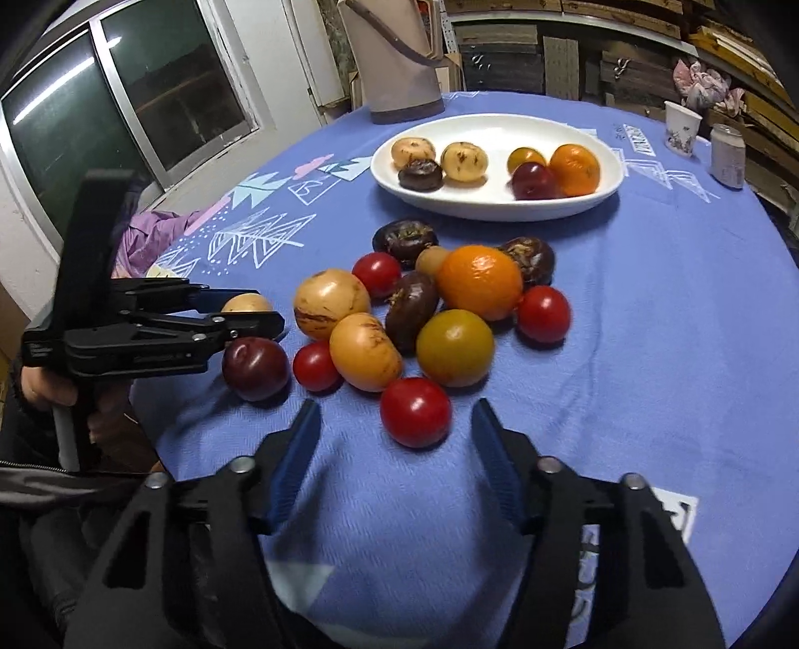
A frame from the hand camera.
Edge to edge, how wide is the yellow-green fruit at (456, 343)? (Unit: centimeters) 3.6 cm
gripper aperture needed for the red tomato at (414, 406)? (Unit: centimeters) 3.0 cm
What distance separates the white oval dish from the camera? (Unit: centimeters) 32.2 cm
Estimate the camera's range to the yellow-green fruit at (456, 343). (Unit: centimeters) 13.2 cm
